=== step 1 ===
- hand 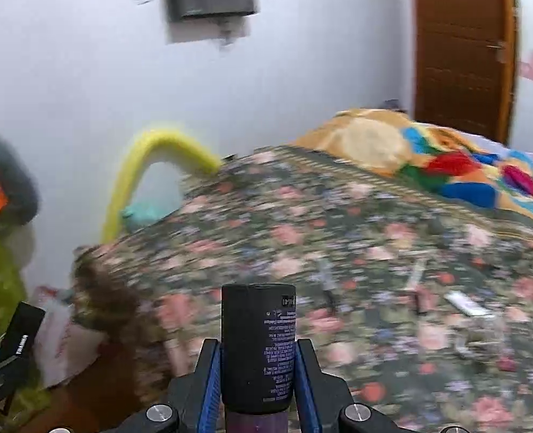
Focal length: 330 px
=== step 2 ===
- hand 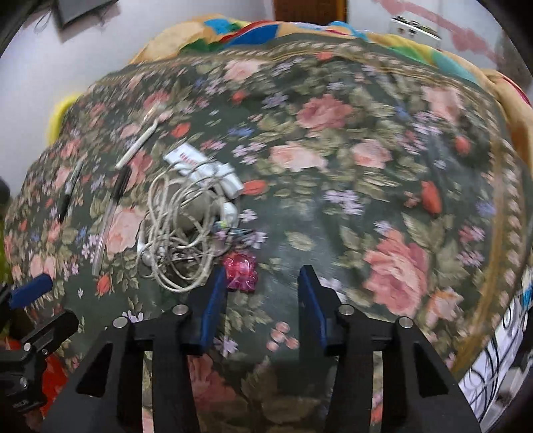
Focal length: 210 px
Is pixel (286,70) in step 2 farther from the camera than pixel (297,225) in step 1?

No

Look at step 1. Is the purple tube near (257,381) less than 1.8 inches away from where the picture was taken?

No

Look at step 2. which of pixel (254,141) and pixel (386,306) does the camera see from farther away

pixel (254,141)

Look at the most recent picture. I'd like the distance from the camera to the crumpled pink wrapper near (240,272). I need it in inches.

5.0

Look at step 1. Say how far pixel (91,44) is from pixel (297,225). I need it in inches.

37.0

